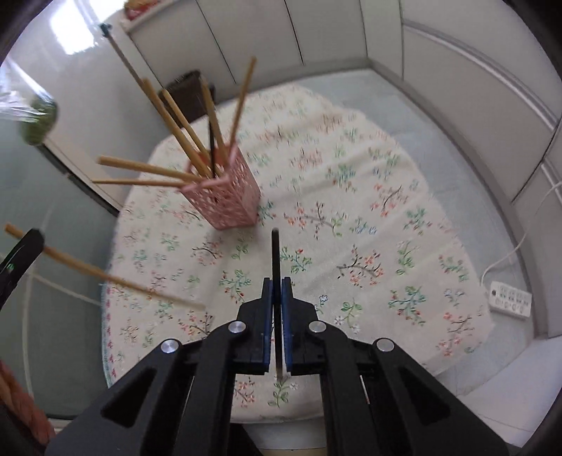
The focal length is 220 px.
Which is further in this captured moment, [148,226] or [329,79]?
[329,79]

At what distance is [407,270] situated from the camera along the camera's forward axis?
227 mm

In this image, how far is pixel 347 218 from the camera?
28.1cm

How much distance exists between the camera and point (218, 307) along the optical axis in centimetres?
26.9

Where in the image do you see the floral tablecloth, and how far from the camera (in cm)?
(351, 218), 27.9 cm

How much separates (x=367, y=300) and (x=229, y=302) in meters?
0.17

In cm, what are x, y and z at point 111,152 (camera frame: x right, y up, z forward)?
(-60.1, 29.0, 57.0)

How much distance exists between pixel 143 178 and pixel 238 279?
1.355 feet

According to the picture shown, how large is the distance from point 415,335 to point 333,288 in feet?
0.38

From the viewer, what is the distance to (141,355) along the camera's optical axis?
0.26 metres

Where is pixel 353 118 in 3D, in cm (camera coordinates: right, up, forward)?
(15.6, 23.2, 37.8)

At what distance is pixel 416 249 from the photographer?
0.766 ft

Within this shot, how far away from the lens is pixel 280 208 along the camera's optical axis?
315mm

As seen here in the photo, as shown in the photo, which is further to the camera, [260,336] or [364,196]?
[364,196]

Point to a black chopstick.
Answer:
(276,274)

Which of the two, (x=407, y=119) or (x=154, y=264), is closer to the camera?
(x=154, y=264)

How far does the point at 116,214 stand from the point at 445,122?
3.874ft

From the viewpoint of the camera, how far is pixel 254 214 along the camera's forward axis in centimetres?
30.4

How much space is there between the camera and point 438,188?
533mm
